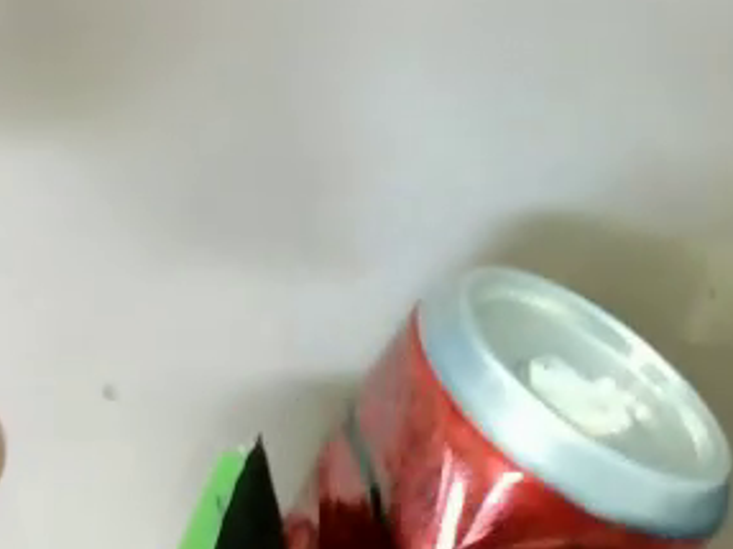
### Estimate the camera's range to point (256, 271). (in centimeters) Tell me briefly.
The z-distance from the camera to point (256, 271) is 15.8 cm.

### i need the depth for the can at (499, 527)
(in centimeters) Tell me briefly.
The camera sees the can at (499, 527) at a depth of 11.1 cm.

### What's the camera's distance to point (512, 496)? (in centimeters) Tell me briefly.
Along the camera's viewing axis, point (512, 496) is 11.0 cm out.

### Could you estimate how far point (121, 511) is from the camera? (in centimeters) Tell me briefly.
Along the camera's viewing axis, point (121, 511) is 18.0 cm out.

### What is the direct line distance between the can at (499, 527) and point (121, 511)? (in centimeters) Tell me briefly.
Measured in 3D, the distance from the can at (499, 527) to point (121, 511) is 9.6 cm.

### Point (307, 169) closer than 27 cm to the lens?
Yep

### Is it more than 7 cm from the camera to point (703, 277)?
Yep

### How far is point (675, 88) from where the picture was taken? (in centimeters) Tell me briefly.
The camera is separated from point (675, 88) by 13.2 cm.

